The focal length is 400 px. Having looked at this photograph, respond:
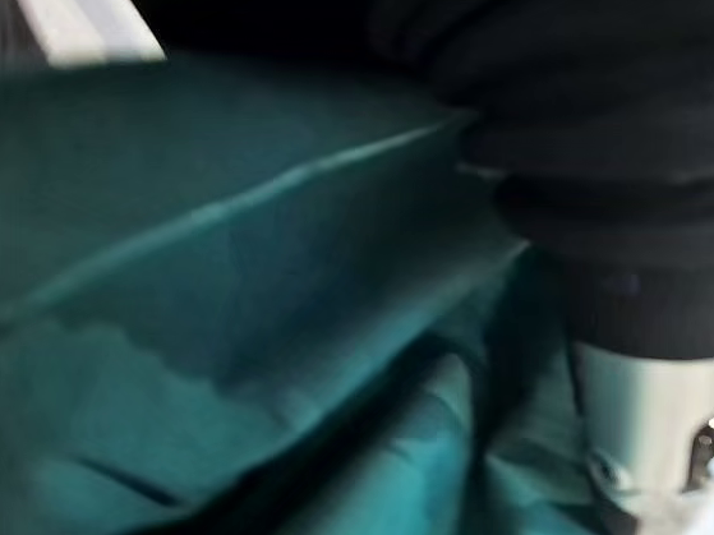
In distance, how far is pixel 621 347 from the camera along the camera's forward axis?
0.075 metres

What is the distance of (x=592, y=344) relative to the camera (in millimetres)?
79

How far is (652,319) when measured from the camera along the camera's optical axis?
6.9 centimetres

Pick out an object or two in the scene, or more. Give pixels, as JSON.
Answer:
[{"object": "hanging garment", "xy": [203, 307]}]

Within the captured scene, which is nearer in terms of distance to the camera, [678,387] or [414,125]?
[678,387]

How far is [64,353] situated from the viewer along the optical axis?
8.1 centimetres

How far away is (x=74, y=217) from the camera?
90 millimetres

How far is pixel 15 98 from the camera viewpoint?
0.309 feet

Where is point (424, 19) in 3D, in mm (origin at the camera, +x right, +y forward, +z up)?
(10, 61, 37)

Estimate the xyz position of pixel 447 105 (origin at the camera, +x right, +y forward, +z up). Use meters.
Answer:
(0.019, 0.083, 0.033)

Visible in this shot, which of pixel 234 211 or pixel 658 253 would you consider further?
pixel 234 211

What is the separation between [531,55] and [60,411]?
104 millimetres

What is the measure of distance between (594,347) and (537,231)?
0.095ft

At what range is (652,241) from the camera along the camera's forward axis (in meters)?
0.062

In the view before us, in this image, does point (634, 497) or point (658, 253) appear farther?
point (634, 497)

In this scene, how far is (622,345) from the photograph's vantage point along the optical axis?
7.4 centimetres

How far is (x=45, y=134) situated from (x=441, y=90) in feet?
0.298
